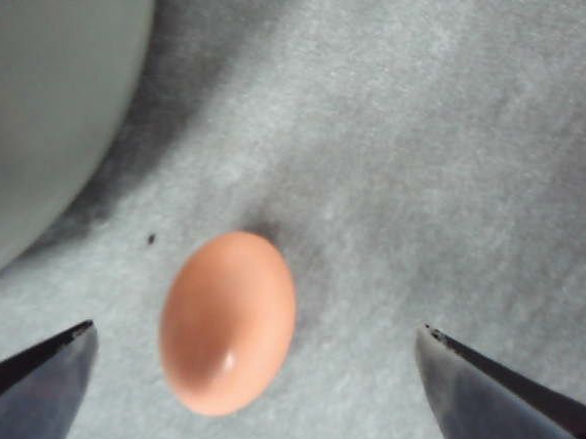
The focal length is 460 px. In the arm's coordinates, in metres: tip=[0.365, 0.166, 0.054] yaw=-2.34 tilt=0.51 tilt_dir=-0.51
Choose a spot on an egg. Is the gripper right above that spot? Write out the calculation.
Egg: at (228, 323)
Going straight down, the gripper lands at: (267, 332)
Error right in the picture ≈ -0.011 m
Error up in the picture ≈ 0.002 m
Picture right, in the arm's axes = (cos(yaw), sin(yaw)) = (cos(-2.34), sin(-2.34)) = (-0.696, -0.718)
Picture up, in the arm's axes = (-sin(yaw), cos(yaw)) = (0.718, -0.696)
Move = error right × picture right + error up × picture up = -0.011 × (-0.696, -0.718) + 0.002 × (0.718, -0.696) = (0.009, 0.007) m
Target = tip + move = (0.365, 0.166) + (0.009, 0.007) = (0.374, 0.173) m
Distance to move = √(0.009² + 0.007²) = 0.011 m
Lined up (within 0.02 m)? 0.011 < 0.02, so yes
